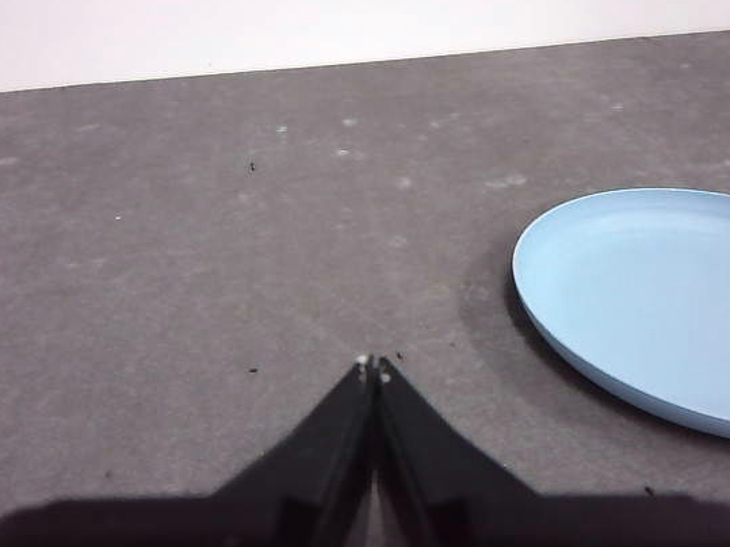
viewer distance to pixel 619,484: 246 mm.
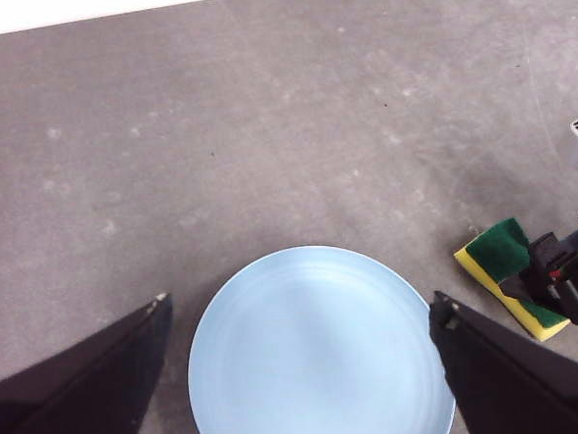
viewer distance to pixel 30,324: 364 mm.
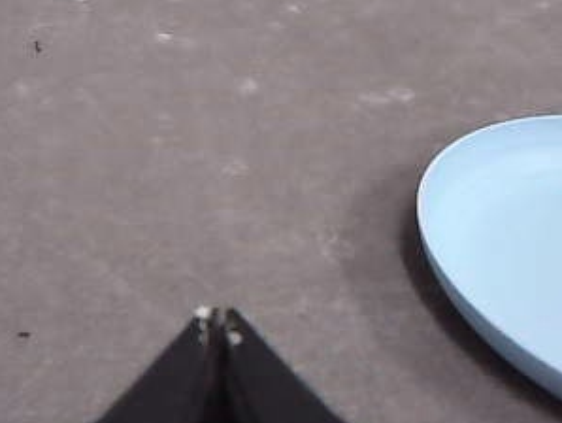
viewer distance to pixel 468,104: 481 mm.
